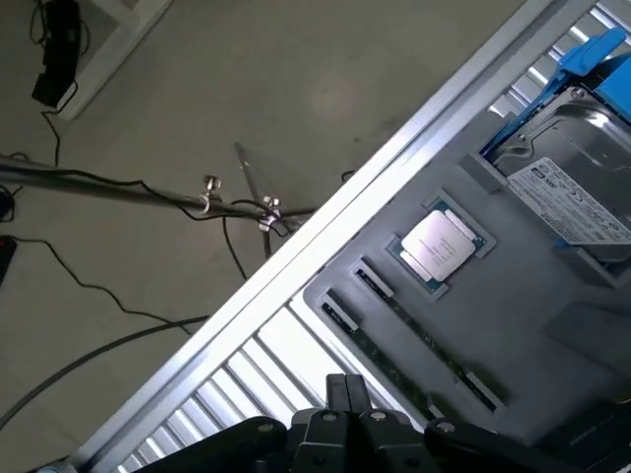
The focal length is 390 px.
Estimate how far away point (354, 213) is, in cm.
31.7
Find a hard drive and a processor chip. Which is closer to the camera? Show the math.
Hard drive: pixel (566, 162), depth: about 18.2 cm
Processor chip: pixel (439, 243), depth: about 28.1 cm
Depths: 18.2 < 28.1
Answer: hard drive
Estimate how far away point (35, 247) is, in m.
1.375
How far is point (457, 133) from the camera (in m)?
0.298
